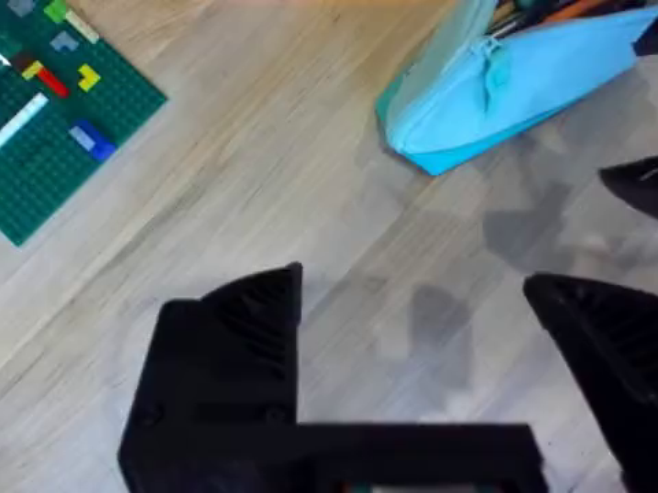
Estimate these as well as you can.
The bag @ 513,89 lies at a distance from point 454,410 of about 23.1 centimetres.
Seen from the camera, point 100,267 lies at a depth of 36.7 centimetres.
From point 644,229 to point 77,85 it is 45.8 centimetres.
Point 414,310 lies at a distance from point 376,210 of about 8.2 centimetres.
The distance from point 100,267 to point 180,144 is 11.2 centimetres.
